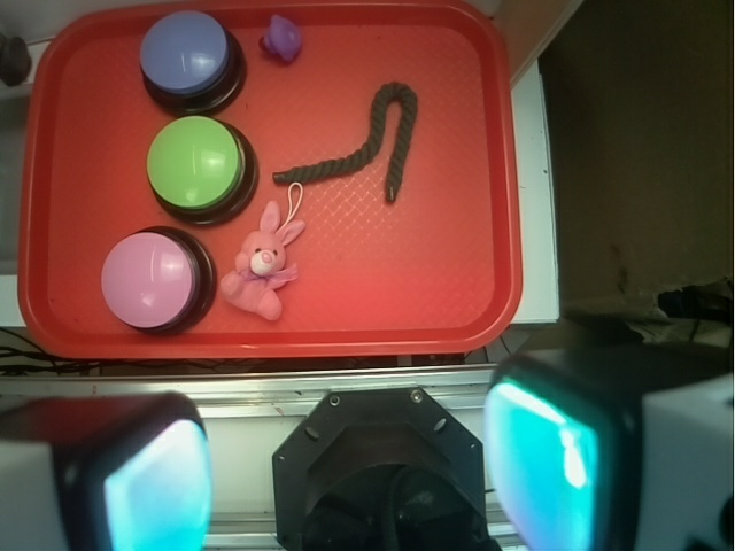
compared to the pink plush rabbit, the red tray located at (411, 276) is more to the right in this shot.
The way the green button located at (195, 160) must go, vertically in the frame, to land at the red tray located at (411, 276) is down.
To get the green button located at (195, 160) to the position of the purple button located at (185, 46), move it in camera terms 15 mm to the left, 95 mm up and 8 mm forward.
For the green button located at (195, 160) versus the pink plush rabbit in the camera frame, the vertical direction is up.
